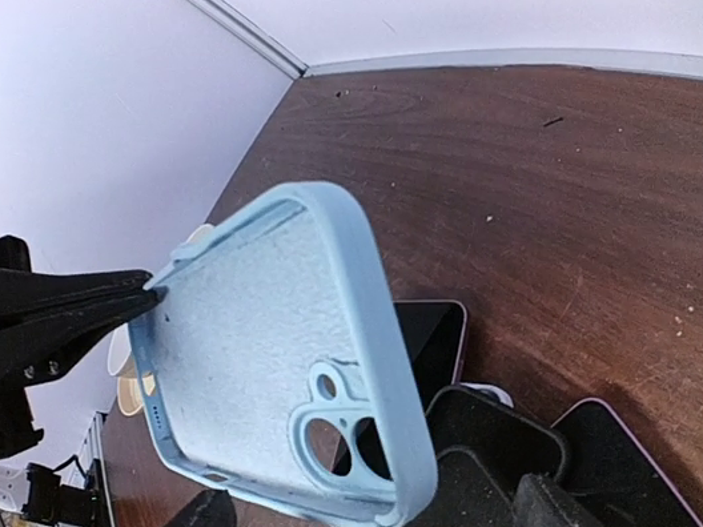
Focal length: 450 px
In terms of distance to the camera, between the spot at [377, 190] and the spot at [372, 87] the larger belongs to the spot at [372, 87].
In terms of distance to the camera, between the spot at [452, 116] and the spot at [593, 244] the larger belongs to the spot at [452, 116].
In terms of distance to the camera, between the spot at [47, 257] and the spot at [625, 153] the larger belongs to the spot at [47, 257].
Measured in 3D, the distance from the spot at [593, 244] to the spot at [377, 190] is 20.3 centimeters.
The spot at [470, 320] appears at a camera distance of 26.2 centimeters.
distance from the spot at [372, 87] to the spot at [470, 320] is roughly 32.3 centimeters
